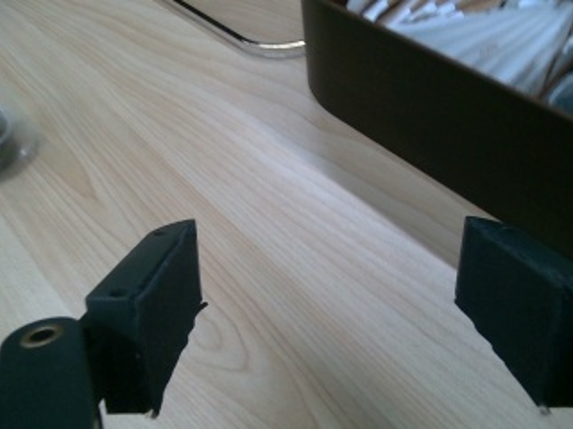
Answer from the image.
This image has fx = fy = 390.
- From the camera's viewpoint, is point (x=74, y=226) closer in than point (x=529, y=50)? Yes or no?
= No.
- Can you tell how far point (x=502, y=302) is from the camera in cm? Number only.
= 8.0
- Farther one, point (x=480, y=238) or point (x=187, y=117)?
= point (x=187, y=117)
- Point (x=49, y=59) — depth in cm? Number only.
= 26.2
- How far from the camera would you say point (x=305, y=231) is in cm? Number only.
= 17.6
- How far off is point (x=502, y=302) from point (x=480, y=238) in cm? Number only.
= 1.5
